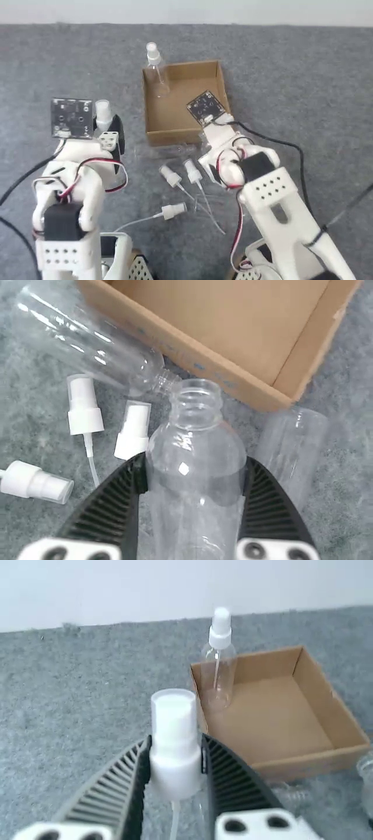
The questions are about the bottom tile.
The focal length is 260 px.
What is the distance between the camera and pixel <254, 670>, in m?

0.421 meters

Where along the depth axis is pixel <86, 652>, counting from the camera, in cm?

49.6 centimeters

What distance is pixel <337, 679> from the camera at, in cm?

43.5 centimeters

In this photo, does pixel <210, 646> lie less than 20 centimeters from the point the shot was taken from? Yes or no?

No

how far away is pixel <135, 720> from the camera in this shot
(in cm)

40.1 centimeters

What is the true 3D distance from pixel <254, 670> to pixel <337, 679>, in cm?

14.0 centimeters

